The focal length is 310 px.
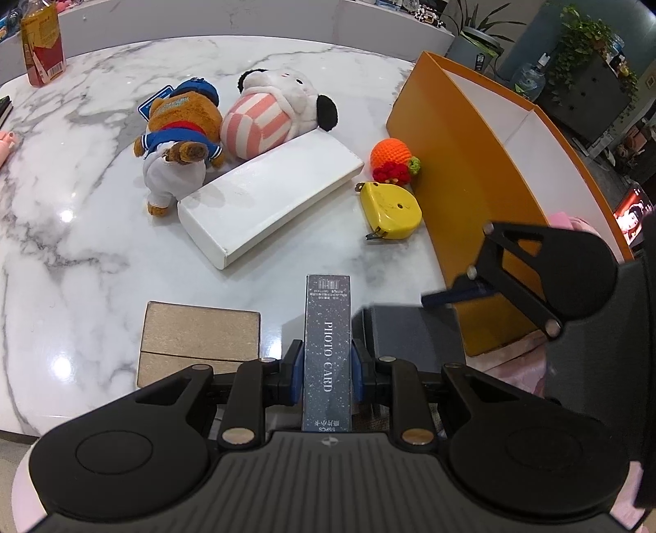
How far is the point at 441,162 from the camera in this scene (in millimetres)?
246

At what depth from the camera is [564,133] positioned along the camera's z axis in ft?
6.59

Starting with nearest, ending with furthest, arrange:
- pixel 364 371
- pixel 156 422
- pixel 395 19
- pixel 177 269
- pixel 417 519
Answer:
pixel 417 519 → pixel 156 422 → pixel 364 371 → pixel 177 269 → pixel 395 19

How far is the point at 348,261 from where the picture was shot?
0.23m

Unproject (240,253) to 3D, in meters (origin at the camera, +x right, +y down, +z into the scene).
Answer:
(-0.058, -0.014, 0.191)

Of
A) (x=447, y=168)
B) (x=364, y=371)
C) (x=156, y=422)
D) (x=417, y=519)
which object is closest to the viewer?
(x=417, y=519)

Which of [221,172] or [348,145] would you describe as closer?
[221,172]

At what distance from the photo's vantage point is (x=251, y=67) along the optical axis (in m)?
0.33

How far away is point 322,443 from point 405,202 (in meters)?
0.23

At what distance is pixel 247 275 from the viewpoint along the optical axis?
0.20 m

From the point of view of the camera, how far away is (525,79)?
163.5 cm

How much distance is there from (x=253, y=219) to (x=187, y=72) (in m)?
0.28

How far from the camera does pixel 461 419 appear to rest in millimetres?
69

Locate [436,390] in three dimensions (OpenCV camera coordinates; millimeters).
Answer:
(33, 36, 85)

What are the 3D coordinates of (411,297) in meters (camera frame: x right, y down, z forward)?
(0.065, 0.017, 0.234)

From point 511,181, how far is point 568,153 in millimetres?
229

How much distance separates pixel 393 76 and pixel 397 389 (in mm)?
512

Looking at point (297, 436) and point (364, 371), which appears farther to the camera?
point (364, 371)

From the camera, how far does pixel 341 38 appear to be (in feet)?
4.16

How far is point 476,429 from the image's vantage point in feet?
0.19

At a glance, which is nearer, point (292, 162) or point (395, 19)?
point (292, 162)

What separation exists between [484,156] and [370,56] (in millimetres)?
402

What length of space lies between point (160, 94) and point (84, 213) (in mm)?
132
